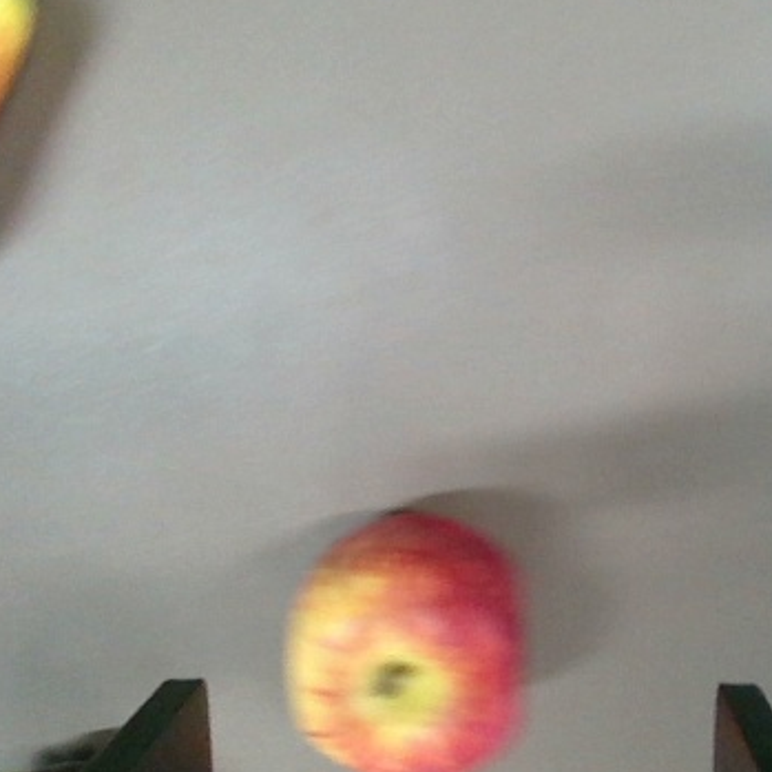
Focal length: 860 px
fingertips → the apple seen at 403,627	6.4 cm
